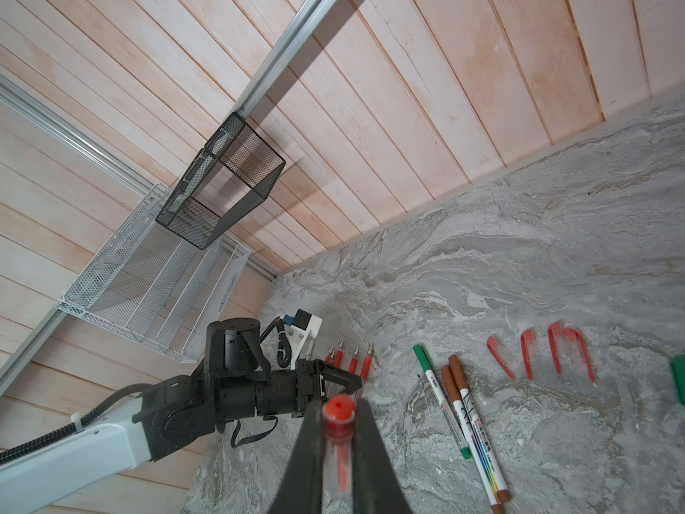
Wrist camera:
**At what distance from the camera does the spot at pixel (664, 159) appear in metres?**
0.335

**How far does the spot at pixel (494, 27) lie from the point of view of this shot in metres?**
0.390

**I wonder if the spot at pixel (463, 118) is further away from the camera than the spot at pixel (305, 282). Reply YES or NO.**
NO

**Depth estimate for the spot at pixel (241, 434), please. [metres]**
0.637

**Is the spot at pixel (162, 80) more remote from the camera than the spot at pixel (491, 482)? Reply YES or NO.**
YES

